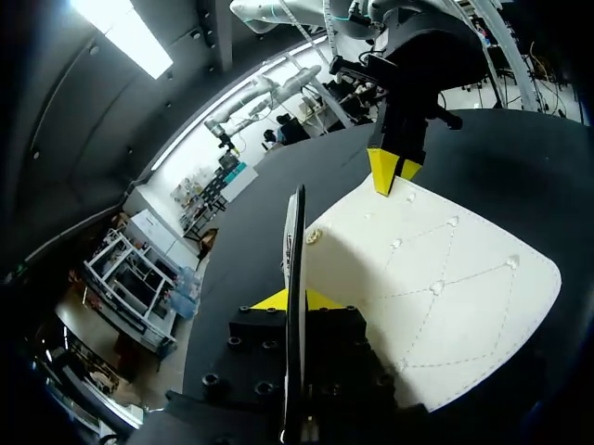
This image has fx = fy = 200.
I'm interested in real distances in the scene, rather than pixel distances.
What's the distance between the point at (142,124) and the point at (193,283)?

4.01 meters

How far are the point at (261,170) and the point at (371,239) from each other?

1.54 meters

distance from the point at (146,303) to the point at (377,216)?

3.77 meters

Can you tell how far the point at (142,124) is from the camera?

3.29 meters

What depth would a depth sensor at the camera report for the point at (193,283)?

3.11 meters

